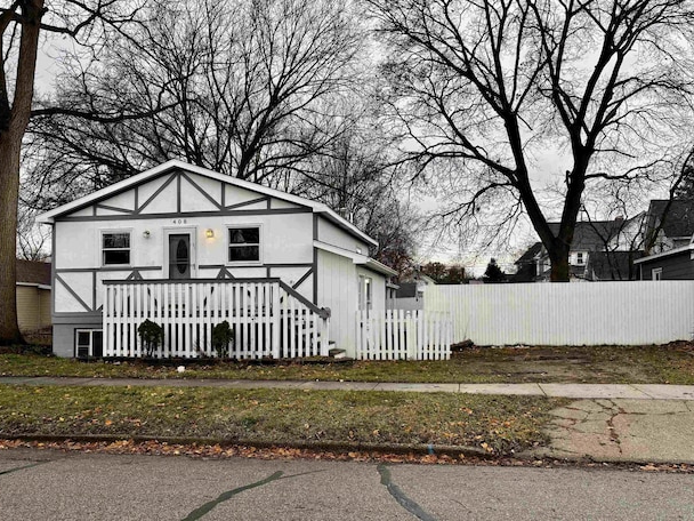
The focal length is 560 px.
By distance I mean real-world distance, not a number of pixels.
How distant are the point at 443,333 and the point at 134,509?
9.82 metres

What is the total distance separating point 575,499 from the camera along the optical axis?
480cm

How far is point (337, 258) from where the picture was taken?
597 inches

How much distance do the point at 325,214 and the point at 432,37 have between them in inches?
414

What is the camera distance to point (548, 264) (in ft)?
181

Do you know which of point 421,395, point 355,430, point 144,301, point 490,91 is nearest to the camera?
point 355,430

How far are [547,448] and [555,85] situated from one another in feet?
58.9

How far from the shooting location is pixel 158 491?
16.5ft

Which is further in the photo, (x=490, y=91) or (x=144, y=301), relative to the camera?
(x=490, y=91)

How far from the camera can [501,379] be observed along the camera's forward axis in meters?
10.2

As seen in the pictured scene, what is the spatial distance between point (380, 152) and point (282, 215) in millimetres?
10352

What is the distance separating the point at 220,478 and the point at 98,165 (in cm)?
2212

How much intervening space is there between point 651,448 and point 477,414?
2.03m

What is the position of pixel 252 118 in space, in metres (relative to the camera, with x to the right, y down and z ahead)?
(-4.65, -7.02, 27.43)

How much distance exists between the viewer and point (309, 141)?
2885 centimetres

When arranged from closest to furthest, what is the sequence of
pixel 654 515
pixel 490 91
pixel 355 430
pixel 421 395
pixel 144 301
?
pixel 654 515 → pixel 355 430 → pixel 421 395 → pixel 144 301 → pixel 490 91

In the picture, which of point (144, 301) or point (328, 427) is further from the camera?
point (144, 301)

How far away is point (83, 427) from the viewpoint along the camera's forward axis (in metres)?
7.20

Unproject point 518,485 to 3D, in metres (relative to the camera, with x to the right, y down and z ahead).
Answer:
(1.61, 2.10, 5.20)

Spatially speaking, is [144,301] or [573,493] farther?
[144,301]

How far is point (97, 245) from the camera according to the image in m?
15.9

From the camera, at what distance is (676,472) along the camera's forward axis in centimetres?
563

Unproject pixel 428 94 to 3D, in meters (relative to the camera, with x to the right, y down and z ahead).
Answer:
(3.28, -6.68, 22.31)
